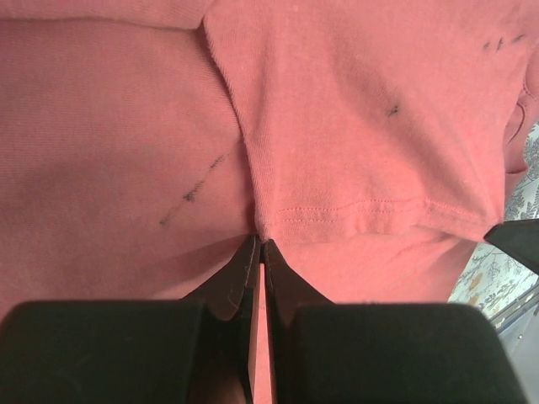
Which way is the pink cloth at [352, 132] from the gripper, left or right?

Easy: right.

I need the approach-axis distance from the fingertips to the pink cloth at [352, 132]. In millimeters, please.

About 43 millimeters.

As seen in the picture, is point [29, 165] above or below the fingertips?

Point [29, 165] appears above the fingertips in the picture.

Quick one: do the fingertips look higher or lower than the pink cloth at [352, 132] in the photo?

The fingertips are lower in the photo.

